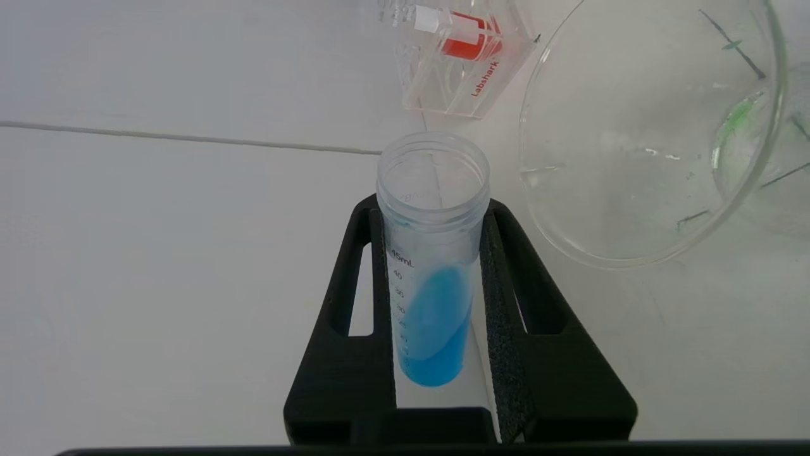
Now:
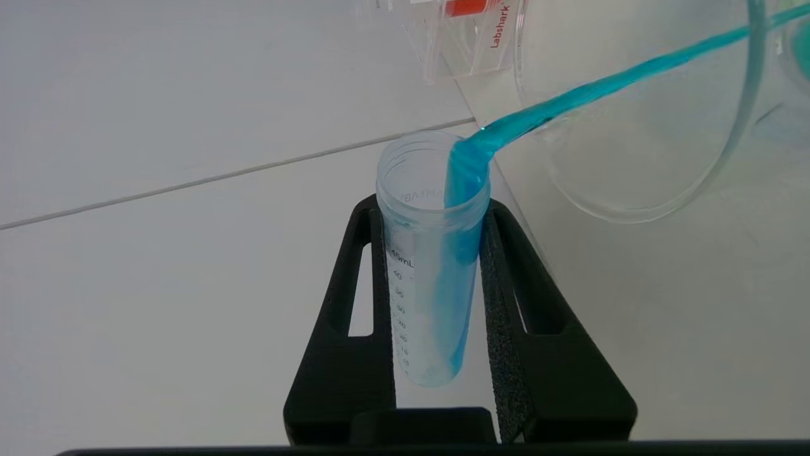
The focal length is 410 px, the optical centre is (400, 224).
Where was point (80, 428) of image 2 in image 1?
out of view
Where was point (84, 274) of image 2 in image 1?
out of view
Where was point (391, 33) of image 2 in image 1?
[375, 54]
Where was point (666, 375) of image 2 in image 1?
hidden
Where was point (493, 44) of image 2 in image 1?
[474, 92]
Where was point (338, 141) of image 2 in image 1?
[297, 137]
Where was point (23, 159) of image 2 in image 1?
out of view
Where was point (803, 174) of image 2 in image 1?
[712, 274]
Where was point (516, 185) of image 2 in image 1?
hidden
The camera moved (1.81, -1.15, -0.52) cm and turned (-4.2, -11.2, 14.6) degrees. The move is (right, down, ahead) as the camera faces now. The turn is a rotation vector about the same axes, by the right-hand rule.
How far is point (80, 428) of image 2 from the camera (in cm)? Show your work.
Match in image 1: out of view, so can't triangulate
Depth by eye ≈ 28.6 cm
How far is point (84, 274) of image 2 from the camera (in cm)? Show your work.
Match in image 1: out of view, so can't triangulate
Depth by eye ≈ 33.1 cm
